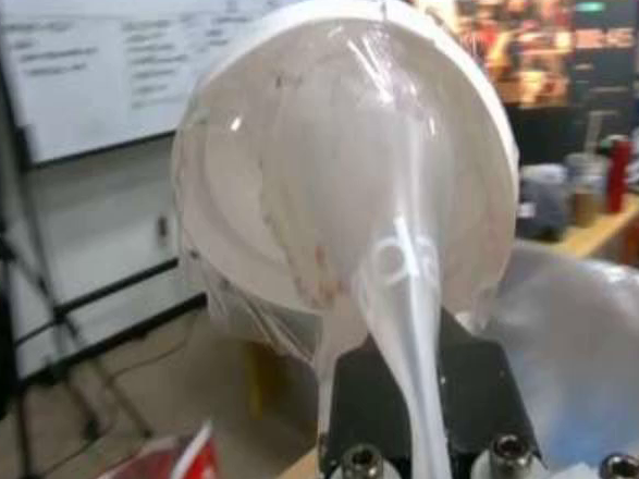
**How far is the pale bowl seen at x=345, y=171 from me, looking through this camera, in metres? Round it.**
0.15 metres.

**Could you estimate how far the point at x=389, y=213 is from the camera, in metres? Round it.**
0.14 metres.

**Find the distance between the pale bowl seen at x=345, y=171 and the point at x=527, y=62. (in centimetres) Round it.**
129 centimetres.

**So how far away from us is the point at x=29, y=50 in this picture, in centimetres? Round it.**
201 centimetres.

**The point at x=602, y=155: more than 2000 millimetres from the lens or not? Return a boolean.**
False

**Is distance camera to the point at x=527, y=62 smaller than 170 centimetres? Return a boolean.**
True

